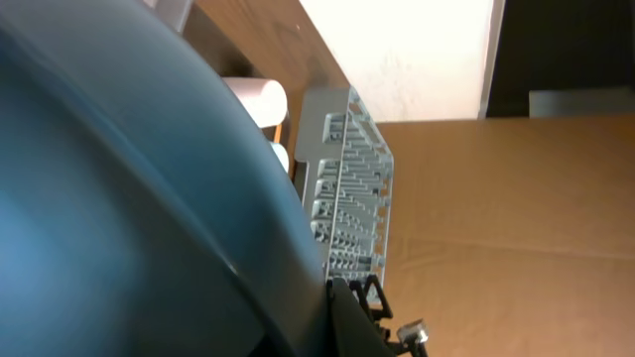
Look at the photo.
Q1. How far back from the lens is point (441, 310) in mm? Tell me briefly.
A1. Depth: 991 millimeters.

Q2. What distance is point (321, 76) from the camera at in mm? Tell me briefly.
A2. Roughly 757 millimeters.

Q3. depth of point (388, 298)
I need it in mm. Answer in a sentence.
A3. That's 1052 millimeters.

Q4. Point (453, 299) is how far from point (354, 38) in mm? Tell me briefly.
A4. Around 810 millimeters.

Q5. If I'm looking through this camera, how far away is point (354, 38) in mm? Tell me briefly.
A5. Somewhere near 731 millimeters.

Q6. Report the point-to-point distance between point (388, 298) and point (441, 310). I need it in mm. Tell me briefly.
A6. Estimated: 163 millimeters.

